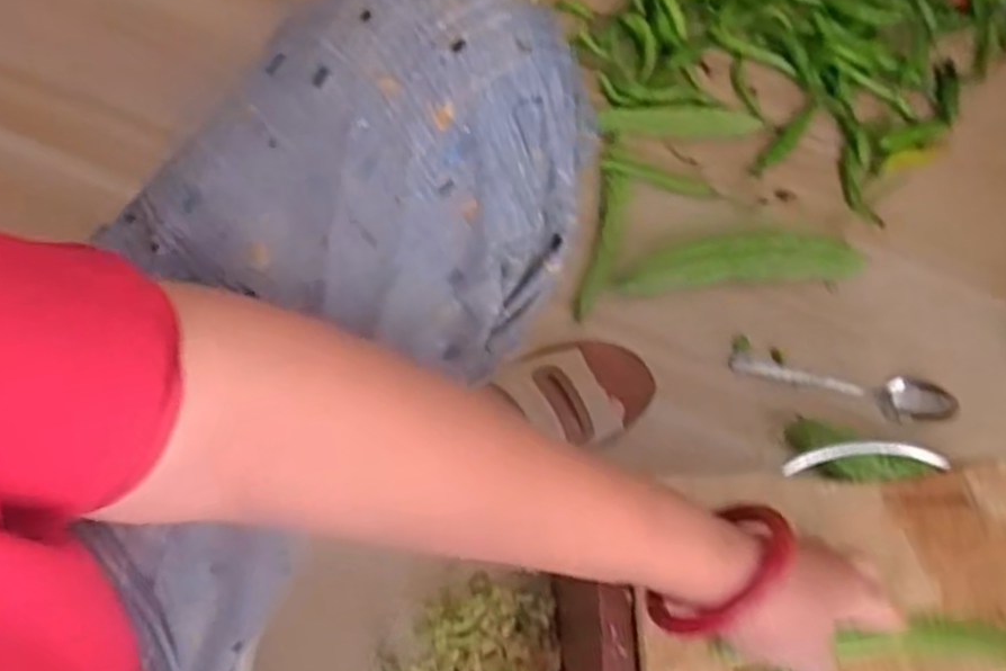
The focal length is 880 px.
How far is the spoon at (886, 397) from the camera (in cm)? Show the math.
Edges: (730, 368), (958, 403)
Actual size across the view ~ 20.6 cm
Size in pixels = sqrt((958 - 730)**2 + (403 - 368)**2) = 231 px
Depth = focal length * actual size / size in pixels = 880 * 20.6 / 231 = 78.5 cm
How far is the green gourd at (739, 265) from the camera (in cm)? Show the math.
Edges: (622, 276), (862, 256)
Actual size across the view ~ 21.7 cm
Size in pixels = sqrt((862 - 622)**2 + (276 - 256)**2) = 241 px
Depth = focal length * actual size / size in pixels = 880 * 21.7 / 241 = 79.2 cm
